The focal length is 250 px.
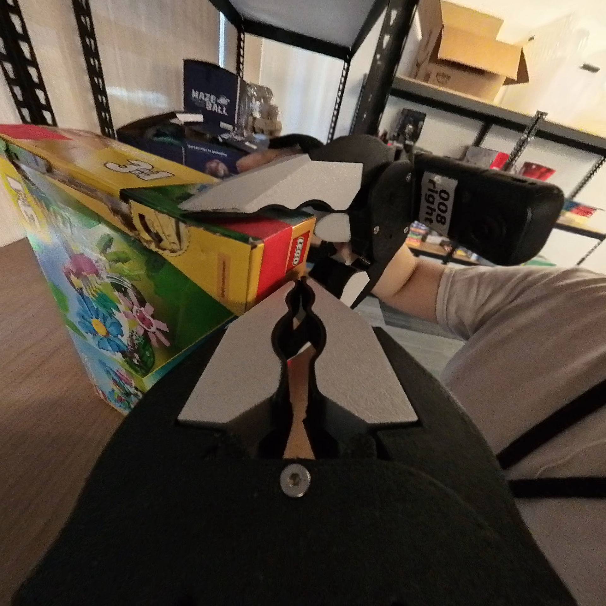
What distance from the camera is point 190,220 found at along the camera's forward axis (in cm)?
10.4

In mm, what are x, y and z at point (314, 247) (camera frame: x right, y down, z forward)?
(10, -49, 224)

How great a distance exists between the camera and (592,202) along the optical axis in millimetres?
2601

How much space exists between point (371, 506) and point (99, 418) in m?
0.337

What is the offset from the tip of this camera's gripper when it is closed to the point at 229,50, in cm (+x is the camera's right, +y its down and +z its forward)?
(-36.5, -125.1, 111.9)

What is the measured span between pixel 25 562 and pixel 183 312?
0.244m

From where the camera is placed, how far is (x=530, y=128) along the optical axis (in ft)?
6.024

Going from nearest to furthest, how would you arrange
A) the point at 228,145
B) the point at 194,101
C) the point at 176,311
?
the point at 176,311, the point at 228,145, the point at 194,101

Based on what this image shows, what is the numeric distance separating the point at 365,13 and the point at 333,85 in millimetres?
1635

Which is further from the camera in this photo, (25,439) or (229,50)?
(229,50)

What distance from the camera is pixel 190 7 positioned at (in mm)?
853

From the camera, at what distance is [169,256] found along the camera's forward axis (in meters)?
0.118

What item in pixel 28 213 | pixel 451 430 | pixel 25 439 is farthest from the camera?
pixel 25 439

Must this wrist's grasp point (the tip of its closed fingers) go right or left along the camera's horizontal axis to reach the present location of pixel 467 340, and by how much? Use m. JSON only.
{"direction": "right", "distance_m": 0.263}

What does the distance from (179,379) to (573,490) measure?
13.43 inches

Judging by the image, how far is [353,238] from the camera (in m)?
0.190

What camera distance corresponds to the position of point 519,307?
1.113 ft

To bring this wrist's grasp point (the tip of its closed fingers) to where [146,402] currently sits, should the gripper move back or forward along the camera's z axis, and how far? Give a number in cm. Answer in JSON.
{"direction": "back", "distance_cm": 8.3}

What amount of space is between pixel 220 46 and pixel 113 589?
1.677 metres

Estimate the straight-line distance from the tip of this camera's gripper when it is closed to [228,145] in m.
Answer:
0.654

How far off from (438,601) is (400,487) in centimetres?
1.4

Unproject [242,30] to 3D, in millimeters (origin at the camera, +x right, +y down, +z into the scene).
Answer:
(-314, -1416, 1322)

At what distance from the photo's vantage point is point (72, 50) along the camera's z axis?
49.6cm

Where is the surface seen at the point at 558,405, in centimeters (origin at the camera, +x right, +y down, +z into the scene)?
(26.3, 10.6, 26.2)

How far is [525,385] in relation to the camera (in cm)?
29.2

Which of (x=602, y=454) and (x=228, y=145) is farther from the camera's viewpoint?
(x=228, y=145)

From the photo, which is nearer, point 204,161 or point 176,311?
point 176,311
